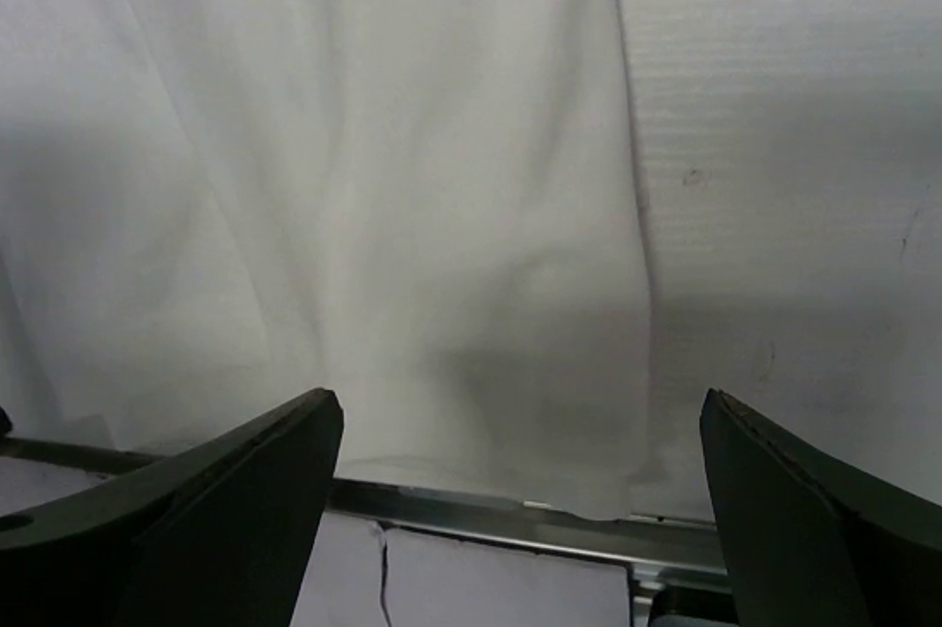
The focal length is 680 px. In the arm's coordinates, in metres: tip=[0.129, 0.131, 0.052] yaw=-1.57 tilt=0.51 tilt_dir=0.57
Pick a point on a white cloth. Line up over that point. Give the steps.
White cloth: pixel (313, 145)
Where the gripper would land: (569, 329)
Gap right in the picture ≈ -0.071 m
Gap up in the picture ≈ 0.045 m
Picture right, in the arm's axes = (cos(yaw), sin(yaw)) = (cos(-1.57), sin(-1.57)) = (0.001, -1.000)
Picture up, in the arm's axes = (-sin(yaw), cos(yaw)) = (1.000, 0.001)
Move = gap right × picture right + gap up × picture up = -0.071 × (0.001, -1.000) + 0.045 × (1.000, 0.001) = (0.045, 0.071) m
New position = tip + move = (0.129, 0.131) + (0.045, 0.071) = (0.174, 0.202) m
Length of the move = √(0.045² + 0.071²) = 0.084 m
Already lined up (within 0.02 m)? 0.084 ≥ 0.02, so no
